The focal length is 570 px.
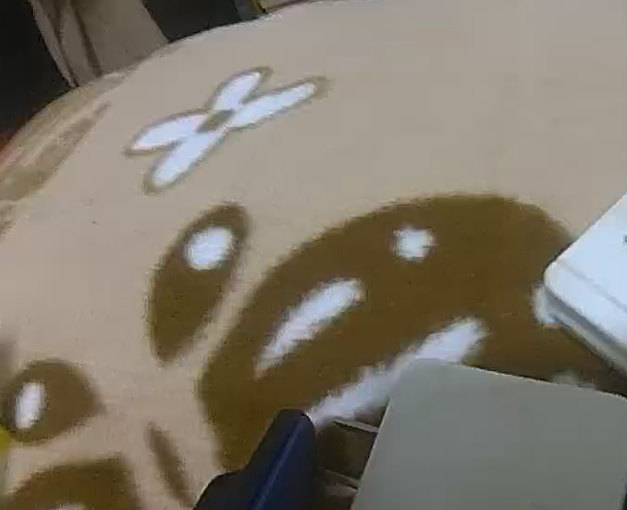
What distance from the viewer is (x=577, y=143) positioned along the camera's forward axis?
0.564ft

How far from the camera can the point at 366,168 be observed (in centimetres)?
19.9

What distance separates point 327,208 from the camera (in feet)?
0.628

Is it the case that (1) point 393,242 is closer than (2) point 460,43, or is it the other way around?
(1) point 393,242

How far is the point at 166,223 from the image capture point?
0.224 meters

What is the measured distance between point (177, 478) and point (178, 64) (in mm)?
299

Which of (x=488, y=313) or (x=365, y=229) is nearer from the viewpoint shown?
(x=488, y=313)

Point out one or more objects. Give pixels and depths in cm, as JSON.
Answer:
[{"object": "grey square block", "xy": [494, 500], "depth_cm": 9.0}]

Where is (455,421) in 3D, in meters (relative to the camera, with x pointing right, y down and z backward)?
(0.026, 0.032, -0.102)

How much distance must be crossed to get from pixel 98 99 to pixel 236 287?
30.8cm

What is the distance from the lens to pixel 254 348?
164 mm

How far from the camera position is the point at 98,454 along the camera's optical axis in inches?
6.43

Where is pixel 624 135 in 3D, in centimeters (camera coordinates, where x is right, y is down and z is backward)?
(10.1, -4.1, -16.6)

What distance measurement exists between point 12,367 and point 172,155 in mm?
121

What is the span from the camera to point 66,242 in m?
0.254

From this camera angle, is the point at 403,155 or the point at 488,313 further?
the point at 403,155

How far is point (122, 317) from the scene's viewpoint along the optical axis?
19.6 centimetres

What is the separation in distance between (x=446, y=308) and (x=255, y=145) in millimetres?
123
